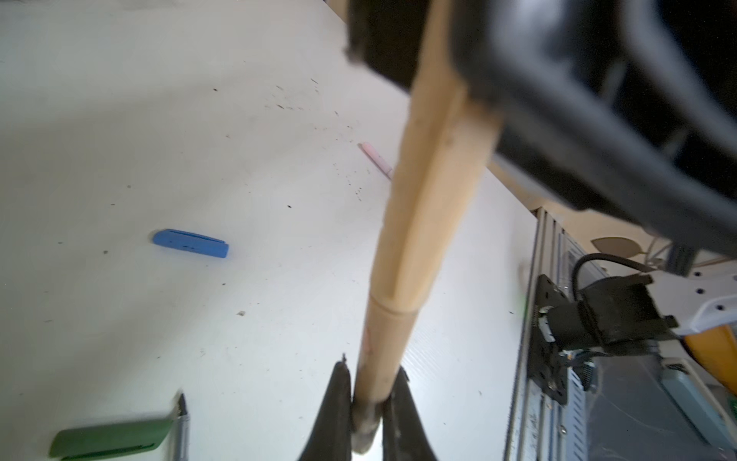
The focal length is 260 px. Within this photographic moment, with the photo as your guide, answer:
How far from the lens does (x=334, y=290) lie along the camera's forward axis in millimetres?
288

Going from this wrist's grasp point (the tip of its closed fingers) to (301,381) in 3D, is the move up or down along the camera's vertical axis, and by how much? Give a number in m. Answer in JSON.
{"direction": "down", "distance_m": 0.079}

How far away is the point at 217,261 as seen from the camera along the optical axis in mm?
246

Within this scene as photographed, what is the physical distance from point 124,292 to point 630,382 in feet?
2.488

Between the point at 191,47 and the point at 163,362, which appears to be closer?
the point at 163,362

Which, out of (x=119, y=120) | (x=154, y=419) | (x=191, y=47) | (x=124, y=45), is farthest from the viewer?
(x=191, y=47)

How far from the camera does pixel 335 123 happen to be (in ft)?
1.350

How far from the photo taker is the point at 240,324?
233 mm

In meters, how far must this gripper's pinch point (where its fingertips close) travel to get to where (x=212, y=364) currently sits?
0.181

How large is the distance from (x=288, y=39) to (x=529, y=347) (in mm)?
621

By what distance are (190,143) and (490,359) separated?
0.449m

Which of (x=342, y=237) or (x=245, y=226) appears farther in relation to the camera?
(x=342, y=237)

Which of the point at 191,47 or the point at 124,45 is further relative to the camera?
the point at 191,47

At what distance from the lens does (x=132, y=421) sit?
178mm

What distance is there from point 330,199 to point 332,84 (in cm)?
23.2

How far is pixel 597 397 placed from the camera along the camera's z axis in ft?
1.347

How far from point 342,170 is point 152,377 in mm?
286

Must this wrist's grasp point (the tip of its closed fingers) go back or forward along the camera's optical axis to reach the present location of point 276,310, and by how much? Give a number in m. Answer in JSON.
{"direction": "forward", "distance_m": 0.158}

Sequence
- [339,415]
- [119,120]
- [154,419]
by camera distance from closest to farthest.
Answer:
1. [339,415]
2. [154,419]
3. [119,120]

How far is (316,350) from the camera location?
0.829 ft

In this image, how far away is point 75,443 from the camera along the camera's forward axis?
0.516ft

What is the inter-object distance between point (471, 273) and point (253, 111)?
0.388 meters

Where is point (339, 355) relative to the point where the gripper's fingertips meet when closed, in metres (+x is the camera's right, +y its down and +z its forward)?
(-0.028, 0.069, 0.167)

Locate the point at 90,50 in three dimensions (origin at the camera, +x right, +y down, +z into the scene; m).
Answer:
(-0.303, -0.182, 0.280)

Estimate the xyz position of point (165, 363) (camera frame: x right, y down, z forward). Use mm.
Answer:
(-157, 96, 199)

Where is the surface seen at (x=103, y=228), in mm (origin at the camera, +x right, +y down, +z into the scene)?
(-224, -1, 218)

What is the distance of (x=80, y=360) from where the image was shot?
179 millimetres
